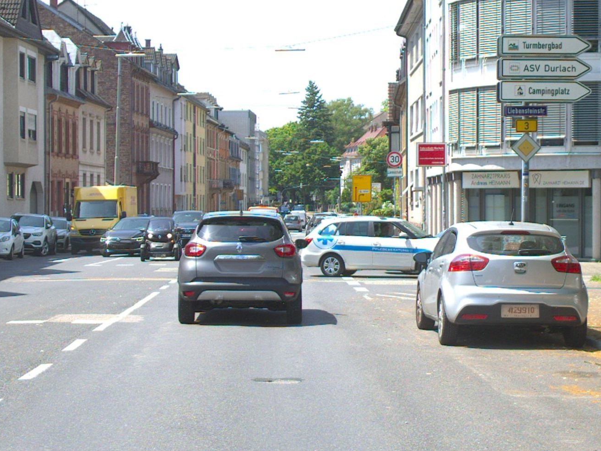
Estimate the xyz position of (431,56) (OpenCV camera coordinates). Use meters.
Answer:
(5.82, -7.45, 70.01)

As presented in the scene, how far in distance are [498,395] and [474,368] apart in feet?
8.27

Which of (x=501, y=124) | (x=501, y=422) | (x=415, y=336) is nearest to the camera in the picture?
(x=501, y=422)

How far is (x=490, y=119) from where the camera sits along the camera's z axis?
49.2 metres

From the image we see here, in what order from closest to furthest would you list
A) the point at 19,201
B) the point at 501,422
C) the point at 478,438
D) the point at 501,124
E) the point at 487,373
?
1. the point at 478,438
2. the point at 501,422
3. the point at 487,373
4. the point at 501,124
5. the point at 19,201

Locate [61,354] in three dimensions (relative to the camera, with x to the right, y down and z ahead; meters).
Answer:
(-2.60, 1.40, 17.19)

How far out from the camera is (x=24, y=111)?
2845 inches

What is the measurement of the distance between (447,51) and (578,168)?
1322cm

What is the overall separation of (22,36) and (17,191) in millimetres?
7054

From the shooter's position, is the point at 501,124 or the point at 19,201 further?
the point at 19,201

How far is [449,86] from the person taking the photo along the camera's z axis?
192 ft

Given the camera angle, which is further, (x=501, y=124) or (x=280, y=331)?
(x=501, y=124)

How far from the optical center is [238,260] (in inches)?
837

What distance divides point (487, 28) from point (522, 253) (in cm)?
3152

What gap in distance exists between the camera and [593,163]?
1858 inches

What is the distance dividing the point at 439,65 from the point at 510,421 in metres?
52.0

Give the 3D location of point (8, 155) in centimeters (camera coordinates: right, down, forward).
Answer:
(-1305, -309, 7039)

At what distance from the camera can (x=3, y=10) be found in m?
66.4

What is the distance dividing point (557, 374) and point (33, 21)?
59933 millimetres

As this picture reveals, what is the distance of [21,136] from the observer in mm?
72301

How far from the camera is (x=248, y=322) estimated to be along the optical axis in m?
22.5

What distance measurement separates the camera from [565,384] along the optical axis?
47.9ft

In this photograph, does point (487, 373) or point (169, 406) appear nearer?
point (169, 406)
